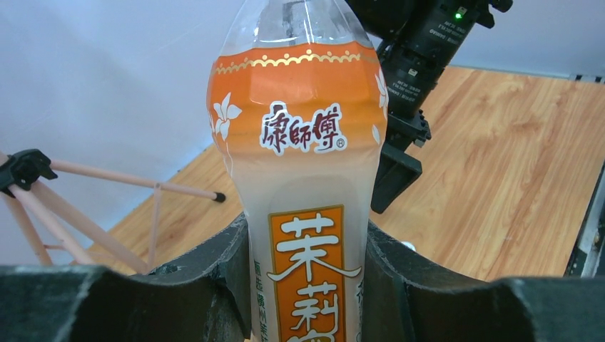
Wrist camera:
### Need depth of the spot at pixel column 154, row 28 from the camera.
61.6cm.

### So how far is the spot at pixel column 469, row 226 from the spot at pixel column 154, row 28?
67.9cm.

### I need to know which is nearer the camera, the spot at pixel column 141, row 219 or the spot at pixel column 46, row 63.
The spot at pixel column 46, row 63.

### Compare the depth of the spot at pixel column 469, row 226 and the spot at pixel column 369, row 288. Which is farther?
The spot at pixel column 469, row 226.

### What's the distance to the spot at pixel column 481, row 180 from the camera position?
48.8cm.

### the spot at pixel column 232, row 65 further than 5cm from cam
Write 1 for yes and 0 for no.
1

